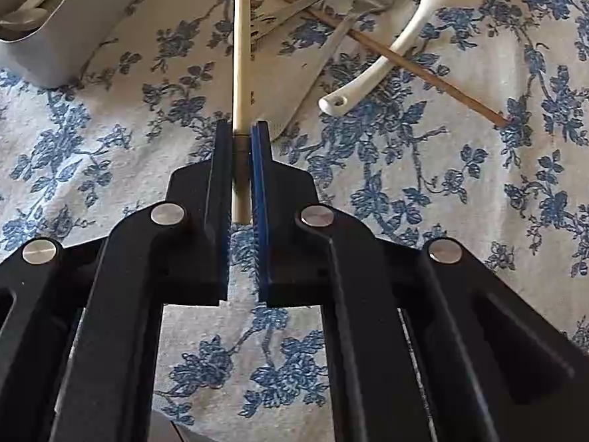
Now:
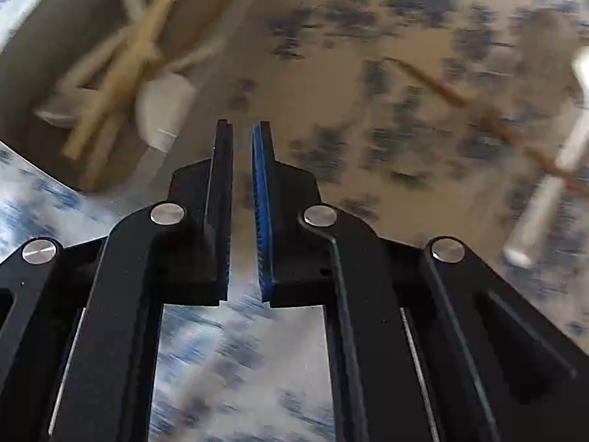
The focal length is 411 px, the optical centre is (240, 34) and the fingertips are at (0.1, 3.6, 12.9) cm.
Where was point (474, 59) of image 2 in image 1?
out of view
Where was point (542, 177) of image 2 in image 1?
[372, 57]
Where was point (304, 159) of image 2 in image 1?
[164, 40]
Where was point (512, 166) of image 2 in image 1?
[340, 47]
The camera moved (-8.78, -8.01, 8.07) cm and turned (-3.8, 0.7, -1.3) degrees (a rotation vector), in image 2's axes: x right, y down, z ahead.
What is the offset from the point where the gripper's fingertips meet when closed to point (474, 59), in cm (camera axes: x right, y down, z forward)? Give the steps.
Same point in image 1: out of view, so can't triangulate
Depth ~ 22.4 cm
Right of the camera ~ 14.5 cm
Down from the camera ~ 1.6 cm
Offset = (right, down, depth) - fingertips = (14.5, 1.6, 22.4) - (0.1, 3.6, 12.9) = (14.4, -2.0, 9.5) cm
Between the fingers? no
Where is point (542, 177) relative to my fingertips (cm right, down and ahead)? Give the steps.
Same point in image 1: (372, 57)
Lens distortion: too large to triangulate
Depth ~ 17.2 cm
Right of the camera ~ 16.8 cm
Down from the camera ~ 8.0 cm
Offset = (right, down, depth) - fingertips = (16.8, 8.0, 17.2) - (0.1, 3.6, 12.9) = (16.7, 4.4, 4.3) cm
Between the fingers? no
